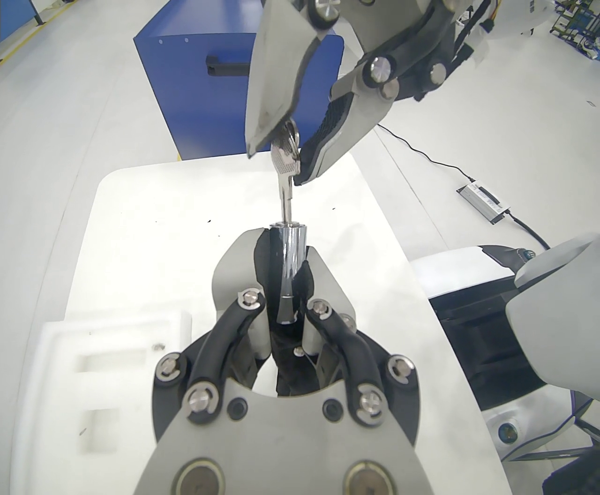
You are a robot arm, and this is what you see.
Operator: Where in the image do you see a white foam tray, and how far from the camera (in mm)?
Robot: [93, 374], 279 mm
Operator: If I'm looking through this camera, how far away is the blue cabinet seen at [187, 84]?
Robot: 459 mm or so.
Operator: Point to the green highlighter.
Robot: I don't see the green highlighter anywhere in the frame.
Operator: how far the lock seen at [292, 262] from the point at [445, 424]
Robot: ~364 mm
